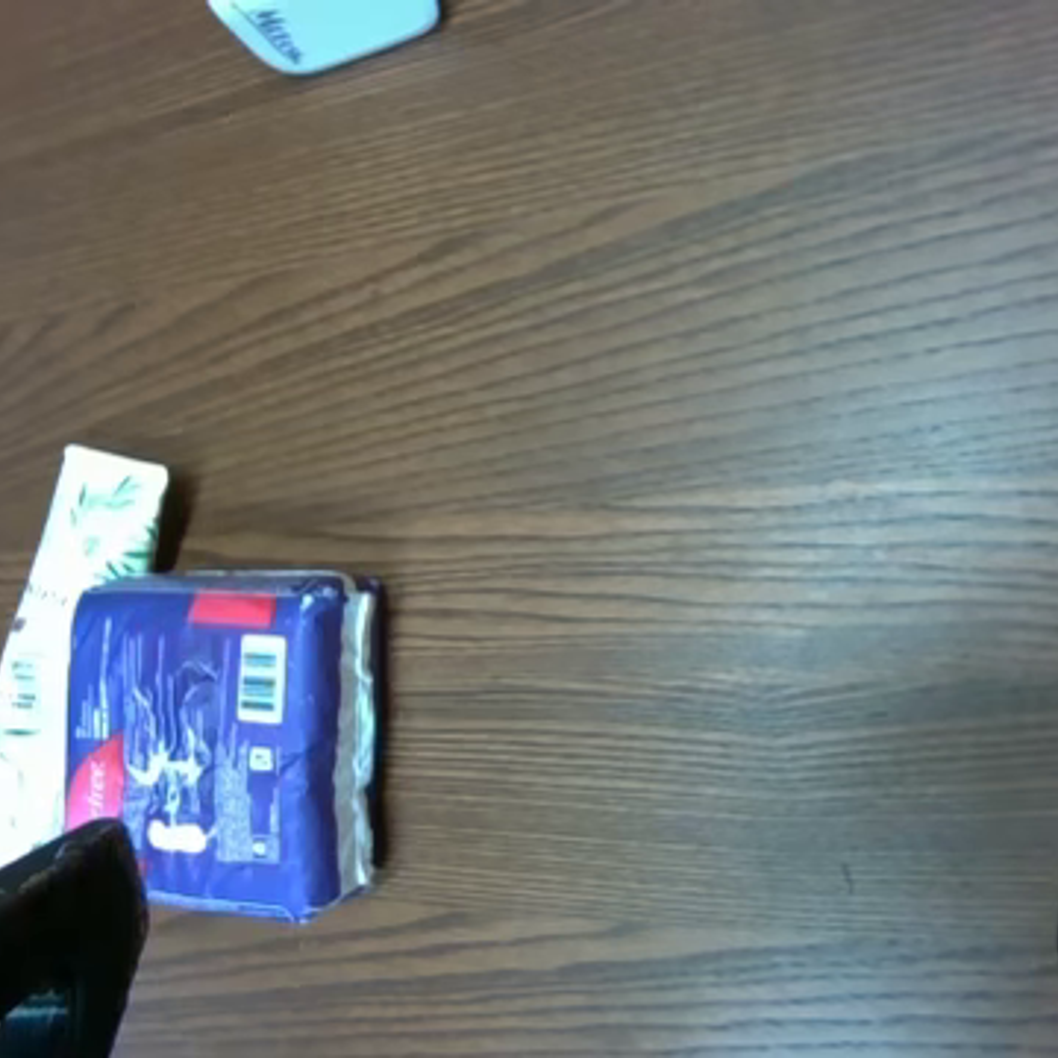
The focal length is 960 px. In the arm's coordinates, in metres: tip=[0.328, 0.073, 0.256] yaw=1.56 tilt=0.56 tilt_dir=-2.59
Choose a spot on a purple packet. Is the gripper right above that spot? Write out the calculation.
Purple packet: at (224, 659)
Spot straight below the gripper: (833, 651)
Offset right in the picture ≈ -0.228 m
Offset up in the picture ≈ -0.006 m
Picture right, in the arm's axes = (cos(yaw), sin(yaw)) = (cos(1.56), sin(1.56)) = (0.011, 1.000)
Picture up, in the arm's axes = (-sin(yaw), cos(yaw)) = (-1.000, 0.011)
Move = offset right * picture right + offset up * picture up = -0.228 * (0.011, 1.000) + (-0.006) * (-1.000, 0.011) = (0.003, -0.228) m
Target = tip + move = (0.328, 0.073) + (0.003, -0.228) = (0.331, -0.155) m
Length of the move = sqrt(0.003^2 + (-0.228)^2) = 0.228 m
Lined up (within 0.02 m)? 0.228 >= 0.02, so no
